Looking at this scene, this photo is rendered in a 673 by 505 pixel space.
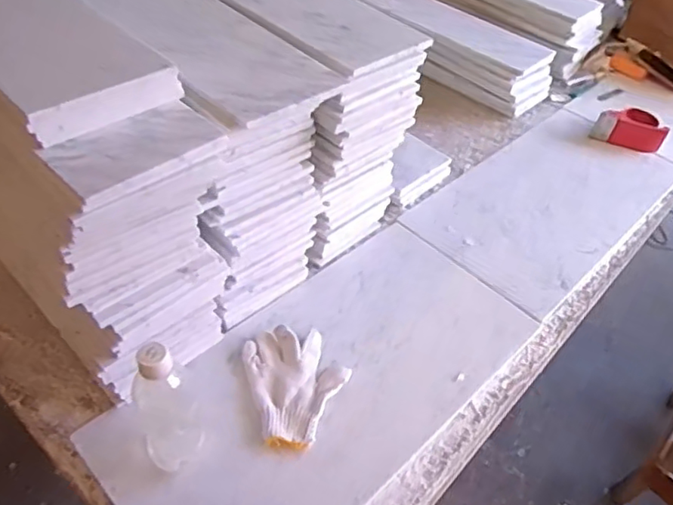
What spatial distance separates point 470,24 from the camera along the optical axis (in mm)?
1428

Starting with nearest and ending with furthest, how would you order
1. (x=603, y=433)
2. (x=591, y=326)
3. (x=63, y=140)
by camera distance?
(x=63, y=140), (x=603, y=433), (x=591, y=326)

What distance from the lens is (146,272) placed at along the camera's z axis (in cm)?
65.3

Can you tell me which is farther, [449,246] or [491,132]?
[491,132]

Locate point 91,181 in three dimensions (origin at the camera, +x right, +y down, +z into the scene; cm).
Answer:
(-23.7, -6.9, 55.6)

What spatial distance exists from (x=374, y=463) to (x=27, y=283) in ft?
1.971

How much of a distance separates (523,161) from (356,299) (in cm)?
54.2

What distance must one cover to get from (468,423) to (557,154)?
703 millimetres

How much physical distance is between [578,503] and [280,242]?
120.7 centimetres

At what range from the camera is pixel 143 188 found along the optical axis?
0.542m

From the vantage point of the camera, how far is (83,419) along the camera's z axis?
754 millimetres

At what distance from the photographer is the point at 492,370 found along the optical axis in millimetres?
828

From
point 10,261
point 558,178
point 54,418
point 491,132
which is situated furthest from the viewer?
point 491,132

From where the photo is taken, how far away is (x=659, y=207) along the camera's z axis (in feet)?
3.786

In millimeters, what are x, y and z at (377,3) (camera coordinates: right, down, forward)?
(104, -634, 1470)

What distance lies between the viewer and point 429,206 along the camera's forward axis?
42.73 inches

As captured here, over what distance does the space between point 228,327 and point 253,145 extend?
279mm

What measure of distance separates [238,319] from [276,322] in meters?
0.058

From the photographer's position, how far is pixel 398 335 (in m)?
0.864

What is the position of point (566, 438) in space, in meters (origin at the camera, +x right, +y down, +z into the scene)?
(0.654, 0.526, 1.637)

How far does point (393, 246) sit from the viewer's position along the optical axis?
1.004m

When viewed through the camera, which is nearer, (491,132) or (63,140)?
(63,140)

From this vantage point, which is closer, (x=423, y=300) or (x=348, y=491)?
(x=348, y=491)
